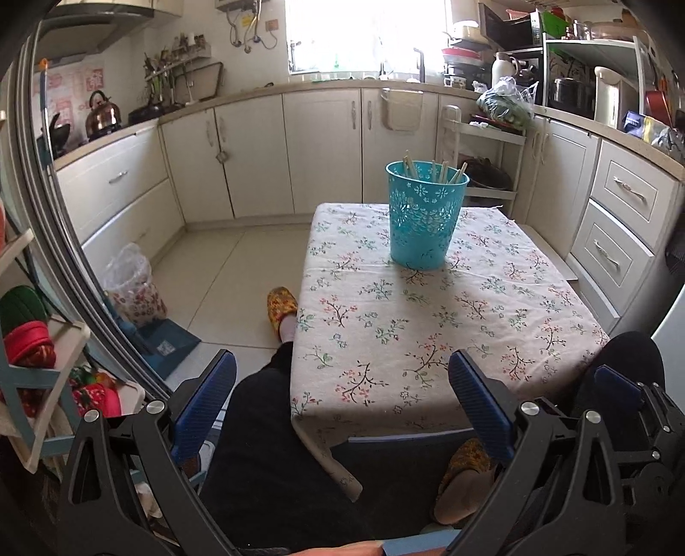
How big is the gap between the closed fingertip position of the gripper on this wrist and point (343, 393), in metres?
0.16

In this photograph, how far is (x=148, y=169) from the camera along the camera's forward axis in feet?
3.42

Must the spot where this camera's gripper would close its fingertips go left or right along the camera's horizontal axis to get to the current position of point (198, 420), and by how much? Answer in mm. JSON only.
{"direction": "left", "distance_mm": 49}

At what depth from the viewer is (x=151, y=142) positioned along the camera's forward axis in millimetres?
1012

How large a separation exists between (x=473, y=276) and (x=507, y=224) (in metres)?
0.28

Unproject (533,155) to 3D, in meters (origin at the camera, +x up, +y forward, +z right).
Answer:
(0.532, 0.818, 0.829)

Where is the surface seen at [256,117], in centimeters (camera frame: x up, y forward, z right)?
(78.4, 106.9, -41.1)

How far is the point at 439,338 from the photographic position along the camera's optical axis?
1.050ft

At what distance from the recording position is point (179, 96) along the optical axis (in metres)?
1.22

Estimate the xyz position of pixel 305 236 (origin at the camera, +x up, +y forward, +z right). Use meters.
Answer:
(0.219, 1.366, -0.184)

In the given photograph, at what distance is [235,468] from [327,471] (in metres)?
0.10

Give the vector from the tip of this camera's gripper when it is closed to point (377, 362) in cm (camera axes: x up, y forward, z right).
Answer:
(-6.3, 16.5, 4.3)

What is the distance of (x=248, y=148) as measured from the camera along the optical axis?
117.1 centimetres

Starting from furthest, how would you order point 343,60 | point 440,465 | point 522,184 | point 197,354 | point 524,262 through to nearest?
point 343,60, point 522,184, point 197,354, point 440,465, point 524,262

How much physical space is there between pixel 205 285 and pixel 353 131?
99.8 cm

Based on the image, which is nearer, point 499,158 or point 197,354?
point 197,354

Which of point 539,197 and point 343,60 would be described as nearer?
point 539,197

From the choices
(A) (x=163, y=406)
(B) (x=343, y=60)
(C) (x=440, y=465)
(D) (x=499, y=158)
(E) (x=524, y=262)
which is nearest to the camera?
(A) (x=163, y=406)

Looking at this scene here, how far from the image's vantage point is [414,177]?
41.8cm

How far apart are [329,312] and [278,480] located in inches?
8.94

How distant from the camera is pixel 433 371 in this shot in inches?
11.03

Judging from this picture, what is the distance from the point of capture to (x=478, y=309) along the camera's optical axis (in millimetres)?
355

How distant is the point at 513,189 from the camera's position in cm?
101.3

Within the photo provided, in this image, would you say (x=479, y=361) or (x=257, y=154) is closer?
(x=479, y=361)

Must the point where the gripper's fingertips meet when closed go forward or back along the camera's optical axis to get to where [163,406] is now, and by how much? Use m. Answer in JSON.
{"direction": "back", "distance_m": 0.068}

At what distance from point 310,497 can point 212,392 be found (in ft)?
0.63

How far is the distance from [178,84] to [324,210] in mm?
1705
